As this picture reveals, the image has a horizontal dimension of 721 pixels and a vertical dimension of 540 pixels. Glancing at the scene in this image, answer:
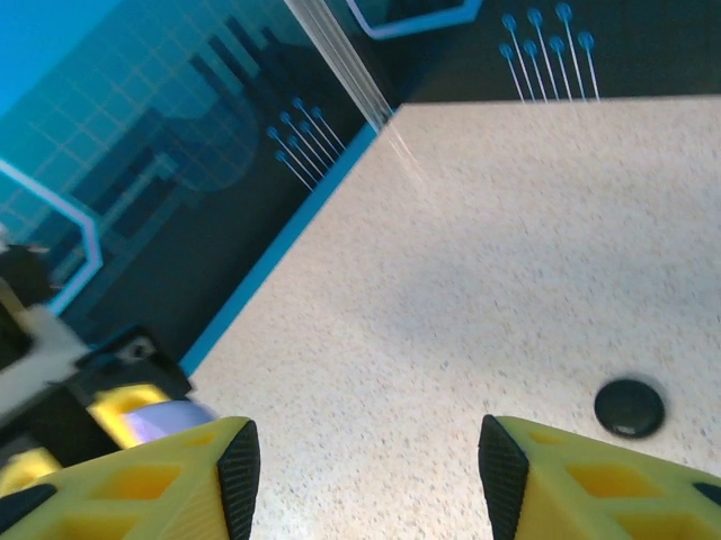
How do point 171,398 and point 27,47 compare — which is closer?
point 171,398

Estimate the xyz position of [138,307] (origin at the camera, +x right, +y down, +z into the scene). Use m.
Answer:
(-0.366, 0.054, 0.716)

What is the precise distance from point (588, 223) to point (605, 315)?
11.7 cm

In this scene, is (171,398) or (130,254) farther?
(130,254)

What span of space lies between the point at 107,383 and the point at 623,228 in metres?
0.473

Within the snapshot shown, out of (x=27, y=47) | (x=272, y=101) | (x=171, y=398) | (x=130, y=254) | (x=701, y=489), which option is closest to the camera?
(x=701, y=489)

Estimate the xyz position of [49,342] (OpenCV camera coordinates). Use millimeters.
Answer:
(-124, 27, 172)

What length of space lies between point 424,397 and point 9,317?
1.257 ft

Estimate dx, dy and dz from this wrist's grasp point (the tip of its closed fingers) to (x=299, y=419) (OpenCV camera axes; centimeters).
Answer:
(-7.9, 14.4, 45.1)

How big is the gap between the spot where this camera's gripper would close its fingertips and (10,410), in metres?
0.151

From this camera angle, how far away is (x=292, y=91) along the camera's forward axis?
788 millimetres

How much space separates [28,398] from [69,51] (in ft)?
1.960

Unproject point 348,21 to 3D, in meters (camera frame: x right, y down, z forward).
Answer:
(-0.023, -0.436, 0.754)

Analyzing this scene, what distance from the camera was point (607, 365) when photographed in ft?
1.266

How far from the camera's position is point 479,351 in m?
0.462

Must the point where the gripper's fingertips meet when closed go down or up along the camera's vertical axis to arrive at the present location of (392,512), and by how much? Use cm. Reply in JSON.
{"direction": "down", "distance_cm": 19.1}

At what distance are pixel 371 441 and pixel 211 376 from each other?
12.97 inches

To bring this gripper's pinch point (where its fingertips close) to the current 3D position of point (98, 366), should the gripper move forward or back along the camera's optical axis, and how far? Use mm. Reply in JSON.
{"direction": "forward", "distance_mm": 84}

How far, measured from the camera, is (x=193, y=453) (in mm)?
72

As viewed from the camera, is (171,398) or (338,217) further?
(338,217)

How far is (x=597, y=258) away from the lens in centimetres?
44.8

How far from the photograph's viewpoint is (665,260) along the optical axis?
0.410 m

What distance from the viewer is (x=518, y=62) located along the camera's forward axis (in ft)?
1.996

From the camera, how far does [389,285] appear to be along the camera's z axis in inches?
23.25

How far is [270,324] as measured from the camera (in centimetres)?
68.2

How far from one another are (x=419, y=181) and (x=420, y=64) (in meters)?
0.212

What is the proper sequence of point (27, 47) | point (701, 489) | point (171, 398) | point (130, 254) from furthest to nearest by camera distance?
1. point (130, 254)
2. point (27, 47)
3. point (171, 398)
4. point (701, 489)
